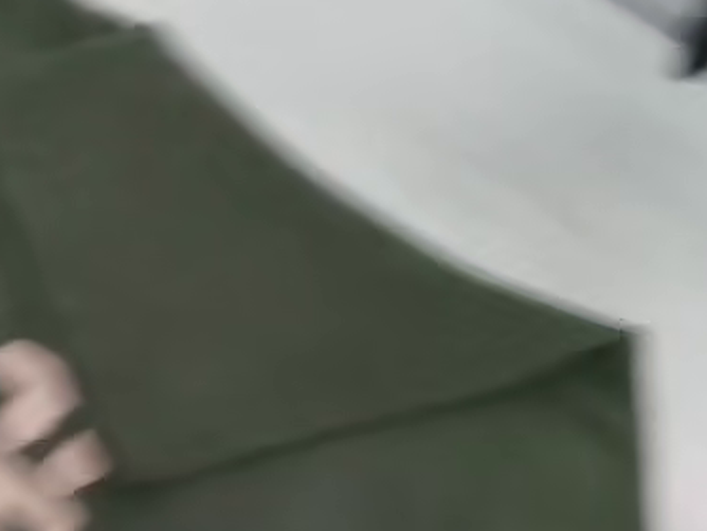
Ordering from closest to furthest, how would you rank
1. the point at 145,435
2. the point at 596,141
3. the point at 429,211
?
the point at 145,435 < the point at 429,211 < the point at 596,141

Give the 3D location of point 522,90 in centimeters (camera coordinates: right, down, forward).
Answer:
(8.6, -9.0, 58.9)

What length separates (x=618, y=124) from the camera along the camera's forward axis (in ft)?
1.999

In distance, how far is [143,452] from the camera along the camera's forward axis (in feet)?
1.063

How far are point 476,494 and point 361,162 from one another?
0.537 ft

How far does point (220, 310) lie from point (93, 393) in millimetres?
60

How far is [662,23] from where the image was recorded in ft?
2.411

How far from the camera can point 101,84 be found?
42.8 centimetres

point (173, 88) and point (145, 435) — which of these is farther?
point (173, 88)

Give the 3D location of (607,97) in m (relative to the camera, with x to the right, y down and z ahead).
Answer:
(0.136, -0.091, 0.626)

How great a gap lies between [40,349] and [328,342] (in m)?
0.098

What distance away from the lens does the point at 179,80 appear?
0.449 m

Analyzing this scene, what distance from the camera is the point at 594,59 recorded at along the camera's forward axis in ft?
2.139

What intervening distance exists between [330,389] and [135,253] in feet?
0.257

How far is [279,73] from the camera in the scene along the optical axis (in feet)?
1.646

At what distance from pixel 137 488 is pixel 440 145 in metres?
0.251

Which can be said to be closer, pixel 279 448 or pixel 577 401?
pixel 279 448

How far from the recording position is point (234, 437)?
1.119 ft

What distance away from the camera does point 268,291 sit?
39.3 centimetres

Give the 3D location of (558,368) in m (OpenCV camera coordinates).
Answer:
(0.075, 0.038, 0.429)

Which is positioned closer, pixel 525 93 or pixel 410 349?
pixel 410 349

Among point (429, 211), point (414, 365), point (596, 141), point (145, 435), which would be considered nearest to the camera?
point (145, 435)

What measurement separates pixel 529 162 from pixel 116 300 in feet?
0.808
